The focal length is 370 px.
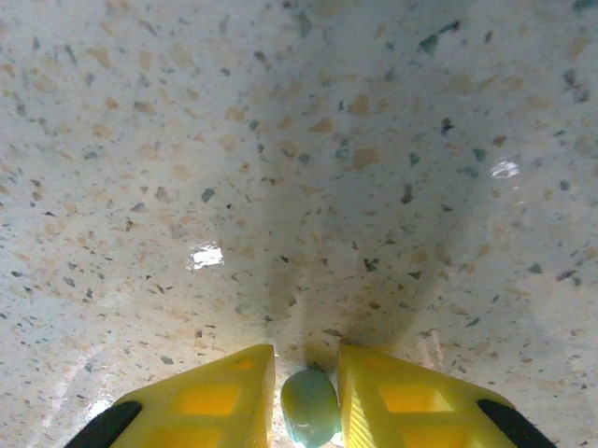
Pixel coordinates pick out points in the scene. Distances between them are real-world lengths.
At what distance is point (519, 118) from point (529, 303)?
40 mm

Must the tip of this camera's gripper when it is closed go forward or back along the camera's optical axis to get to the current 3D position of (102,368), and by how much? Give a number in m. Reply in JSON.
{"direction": "forward", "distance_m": 0.018}

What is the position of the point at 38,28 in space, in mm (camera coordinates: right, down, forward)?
(-40, -31, 56)

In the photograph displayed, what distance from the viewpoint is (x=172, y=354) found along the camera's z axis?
0.332ft

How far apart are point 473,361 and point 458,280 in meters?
0.027

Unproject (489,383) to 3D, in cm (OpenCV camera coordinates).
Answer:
(4.7, 3.9, 9.0)

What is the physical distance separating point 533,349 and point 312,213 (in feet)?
0.195

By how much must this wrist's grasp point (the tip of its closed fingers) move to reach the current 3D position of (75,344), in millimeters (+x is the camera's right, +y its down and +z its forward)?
(-67, -1, 12)

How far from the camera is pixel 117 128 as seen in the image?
0.063 metres

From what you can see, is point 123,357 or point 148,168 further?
point 123,357

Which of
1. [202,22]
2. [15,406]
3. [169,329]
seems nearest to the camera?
[202,22]

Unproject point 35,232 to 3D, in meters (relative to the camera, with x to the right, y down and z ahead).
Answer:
(-0.059, 0.001, 0.081)

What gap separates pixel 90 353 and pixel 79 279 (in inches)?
1.25

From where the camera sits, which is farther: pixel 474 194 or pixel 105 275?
pixel 105 275

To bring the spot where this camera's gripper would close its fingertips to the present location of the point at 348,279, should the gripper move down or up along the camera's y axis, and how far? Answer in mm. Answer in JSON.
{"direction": "up", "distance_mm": 24}

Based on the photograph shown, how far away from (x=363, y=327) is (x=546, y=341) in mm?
39

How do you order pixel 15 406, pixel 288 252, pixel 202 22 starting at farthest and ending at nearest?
pixel 15 406, pixel 288 252, pixel 202 22

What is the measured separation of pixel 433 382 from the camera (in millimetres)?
69

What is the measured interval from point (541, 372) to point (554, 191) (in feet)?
0.164

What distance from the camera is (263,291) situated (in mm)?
82

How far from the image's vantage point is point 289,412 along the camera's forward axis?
0.086 meters

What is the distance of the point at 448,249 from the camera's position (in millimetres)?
69

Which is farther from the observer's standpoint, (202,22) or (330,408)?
(330,408)

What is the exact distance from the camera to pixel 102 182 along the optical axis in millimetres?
71

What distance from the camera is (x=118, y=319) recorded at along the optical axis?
9.5cm

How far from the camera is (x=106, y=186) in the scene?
7.1cm

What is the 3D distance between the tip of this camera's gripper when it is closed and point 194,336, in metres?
0.030
